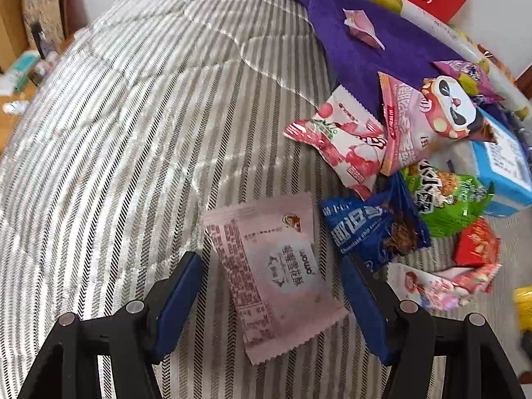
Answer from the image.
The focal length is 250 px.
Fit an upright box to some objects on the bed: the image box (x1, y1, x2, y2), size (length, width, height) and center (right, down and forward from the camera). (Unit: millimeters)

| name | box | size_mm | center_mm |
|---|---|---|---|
| pink snack packet | [203, 194, 347, 365] | [79, 51, 20] | [5, 37, 119] |

